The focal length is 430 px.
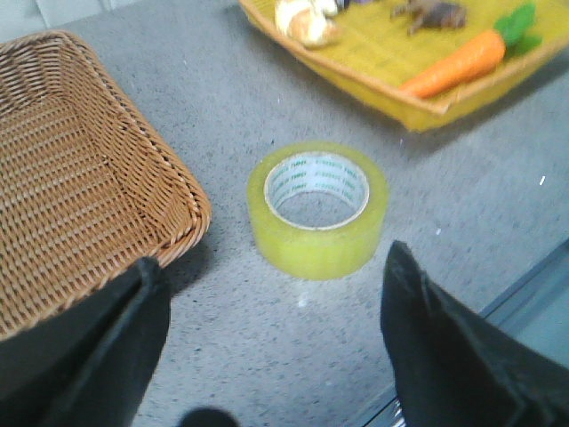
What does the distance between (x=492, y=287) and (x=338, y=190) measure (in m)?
0.14

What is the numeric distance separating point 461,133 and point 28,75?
1.503 feet

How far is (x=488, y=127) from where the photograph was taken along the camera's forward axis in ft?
1.46

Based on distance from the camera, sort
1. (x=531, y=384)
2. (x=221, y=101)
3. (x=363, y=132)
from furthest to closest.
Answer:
(x=221, y=101) → (x=363, y=132) → (x=531, y=384)

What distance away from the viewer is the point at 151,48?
0.57 meters

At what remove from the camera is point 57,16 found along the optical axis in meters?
0.61

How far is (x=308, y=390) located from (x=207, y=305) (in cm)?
9.6

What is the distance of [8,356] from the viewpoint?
68mm

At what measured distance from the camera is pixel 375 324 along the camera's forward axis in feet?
1.03

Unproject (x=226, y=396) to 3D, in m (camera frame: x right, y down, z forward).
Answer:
(-0.039, 0.133, 0.288)

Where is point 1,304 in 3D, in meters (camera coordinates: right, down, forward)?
(-0.209, 0.082, 0.324)

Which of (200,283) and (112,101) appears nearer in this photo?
(200,283)

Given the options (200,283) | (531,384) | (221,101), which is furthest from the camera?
(221,101)

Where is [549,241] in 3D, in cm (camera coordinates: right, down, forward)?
(21.3, 3.8, 35.4)

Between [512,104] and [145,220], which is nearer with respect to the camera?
[145,220]

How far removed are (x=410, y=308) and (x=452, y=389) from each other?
0.78 inches

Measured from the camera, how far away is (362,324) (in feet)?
1.04

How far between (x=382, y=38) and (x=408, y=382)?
0.52 m

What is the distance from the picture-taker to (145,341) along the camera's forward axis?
3.77 inches

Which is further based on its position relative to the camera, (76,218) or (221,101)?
(221,101)

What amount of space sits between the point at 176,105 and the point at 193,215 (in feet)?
0.76

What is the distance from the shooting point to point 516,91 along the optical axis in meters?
0.48

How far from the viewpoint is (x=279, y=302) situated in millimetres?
330
